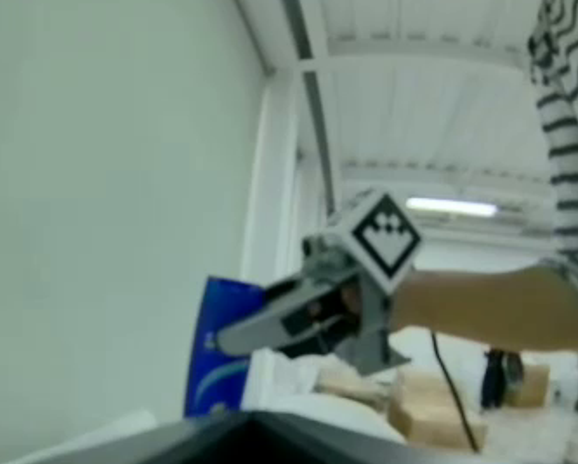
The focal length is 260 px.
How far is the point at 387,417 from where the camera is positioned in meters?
1.820

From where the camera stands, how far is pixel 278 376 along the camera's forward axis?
1914mm

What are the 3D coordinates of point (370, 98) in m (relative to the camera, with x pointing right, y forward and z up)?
(0.667, 2.055, 1.081)

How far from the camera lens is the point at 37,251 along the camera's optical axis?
0.310 metres

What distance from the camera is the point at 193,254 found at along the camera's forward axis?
0.800 meters

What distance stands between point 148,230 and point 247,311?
0.498m

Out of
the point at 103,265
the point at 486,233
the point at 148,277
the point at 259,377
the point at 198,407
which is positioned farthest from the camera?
the point at 486,233

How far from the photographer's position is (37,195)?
316 millimetres

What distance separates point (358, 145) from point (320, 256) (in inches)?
104.40

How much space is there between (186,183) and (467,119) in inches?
94.88

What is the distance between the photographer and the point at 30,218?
0.989 feet

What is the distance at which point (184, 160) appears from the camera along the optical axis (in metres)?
0.756

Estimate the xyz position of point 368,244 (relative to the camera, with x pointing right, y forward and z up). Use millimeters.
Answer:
(60, 195, -8)

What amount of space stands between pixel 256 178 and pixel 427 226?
9.917ft

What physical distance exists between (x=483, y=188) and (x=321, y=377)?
2.619 meters

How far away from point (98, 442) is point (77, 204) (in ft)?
1.368

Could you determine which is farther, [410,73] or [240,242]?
[410,73]

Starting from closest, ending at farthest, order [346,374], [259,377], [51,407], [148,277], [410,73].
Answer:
1. [51,407]
2. [148,277]
3. [259,377]
4. [410,73]
5. [346,374]

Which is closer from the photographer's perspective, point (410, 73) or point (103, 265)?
point (103, 265)

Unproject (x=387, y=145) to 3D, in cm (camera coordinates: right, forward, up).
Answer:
(98.6, 259.0, 87.4)

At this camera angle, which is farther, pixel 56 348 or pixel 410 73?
pixel 410 73

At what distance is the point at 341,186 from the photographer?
3.103 m

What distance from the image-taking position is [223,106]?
101.3 centimetres
